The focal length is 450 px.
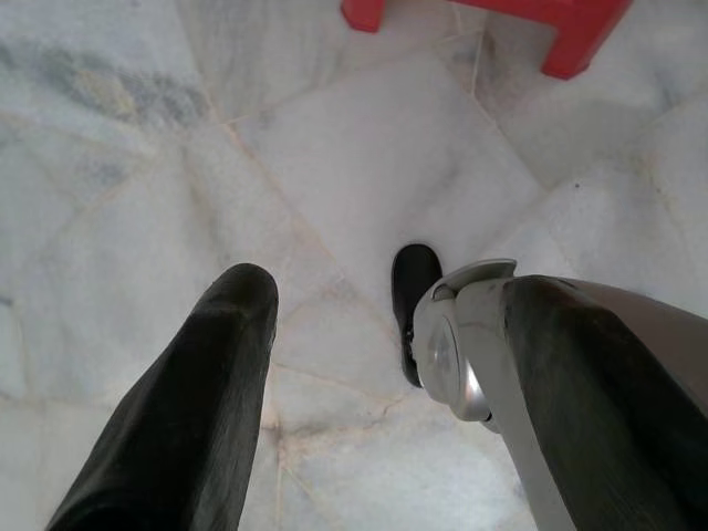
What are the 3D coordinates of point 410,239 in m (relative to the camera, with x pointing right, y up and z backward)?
(0.074, 0.037, -0.617)

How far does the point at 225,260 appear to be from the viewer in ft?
2.081

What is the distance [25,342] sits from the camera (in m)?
0.663

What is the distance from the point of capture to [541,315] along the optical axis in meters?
0.085

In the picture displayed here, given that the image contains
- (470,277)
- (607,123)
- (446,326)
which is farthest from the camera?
(607,123)

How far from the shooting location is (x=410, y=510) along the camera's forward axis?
2.073ft

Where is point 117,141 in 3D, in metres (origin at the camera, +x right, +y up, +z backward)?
(-0.343, 0.179, -0.639)

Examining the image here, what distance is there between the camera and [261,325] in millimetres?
86

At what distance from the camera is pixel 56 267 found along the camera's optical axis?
0.654 metres

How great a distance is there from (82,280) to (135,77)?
0.301 meters

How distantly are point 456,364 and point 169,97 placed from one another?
56.6 cm

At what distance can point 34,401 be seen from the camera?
66.5cm

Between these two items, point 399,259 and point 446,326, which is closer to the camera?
point 446,326

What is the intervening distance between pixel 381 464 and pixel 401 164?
419mm

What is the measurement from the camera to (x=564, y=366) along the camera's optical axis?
76 mm

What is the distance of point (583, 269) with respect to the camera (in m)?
0.609

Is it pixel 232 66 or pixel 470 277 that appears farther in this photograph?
pixel 232 66

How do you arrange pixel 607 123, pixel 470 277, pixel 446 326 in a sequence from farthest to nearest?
pixel 607 123
pixel 470 277
pixel 446 326

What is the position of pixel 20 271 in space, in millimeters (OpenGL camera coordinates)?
(-498, -8, -660)

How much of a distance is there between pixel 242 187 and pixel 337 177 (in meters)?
0.134

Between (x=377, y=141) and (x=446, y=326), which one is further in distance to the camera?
(x=377, y=141)

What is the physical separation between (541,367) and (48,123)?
77.5cm

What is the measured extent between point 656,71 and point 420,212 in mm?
365
